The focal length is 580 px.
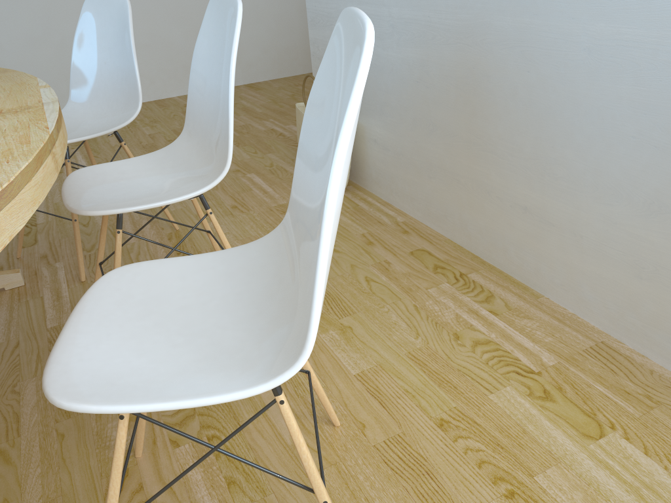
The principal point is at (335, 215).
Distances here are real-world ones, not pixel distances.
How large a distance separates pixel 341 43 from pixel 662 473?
1.02 metres

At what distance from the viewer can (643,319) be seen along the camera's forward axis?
1.41 meters

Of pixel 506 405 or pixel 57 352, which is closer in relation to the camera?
pixel 57 352

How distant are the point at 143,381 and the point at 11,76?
1.19m

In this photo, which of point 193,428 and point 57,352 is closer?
point 57,352

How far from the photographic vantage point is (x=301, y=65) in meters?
5.11

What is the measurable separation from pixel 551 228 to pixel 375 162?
0.96m

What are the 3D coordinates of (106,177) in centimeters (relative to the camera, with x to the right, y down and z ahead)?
(-62, -10, 158)

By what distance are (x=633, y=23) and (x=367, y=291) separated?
101cm

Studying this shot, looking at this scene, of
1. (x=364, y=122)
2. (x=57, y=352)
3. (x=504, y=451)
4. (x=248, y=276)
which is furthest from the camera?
(x=364, y=122)

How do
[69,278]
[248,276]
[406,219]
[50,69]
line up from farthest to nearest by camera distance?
[50,69] > [406,219] > [69,278] > [248,276]

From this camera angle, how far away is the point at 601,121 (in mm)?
1370

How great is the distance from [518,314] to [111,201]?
3.71 ft

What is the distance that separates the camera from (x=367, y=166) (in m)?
2.51

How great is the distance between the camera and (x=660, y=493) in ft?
3.56

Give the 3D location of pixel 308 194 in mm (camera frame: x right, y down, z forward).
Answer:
(-44, -34, 972)

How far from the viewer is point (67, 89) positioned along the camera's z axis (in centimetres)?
432

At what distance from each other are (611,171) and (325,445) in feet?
3.01

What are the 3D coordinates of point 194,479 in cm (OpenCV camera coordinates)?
(-29, 55, 120)

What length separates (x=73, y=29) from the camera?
4203 mm

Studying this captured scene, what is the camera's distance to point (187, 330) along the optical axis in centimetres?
91

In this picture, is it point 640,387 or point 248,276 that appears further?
point 640,387

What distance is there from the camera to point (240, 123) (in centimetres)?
377
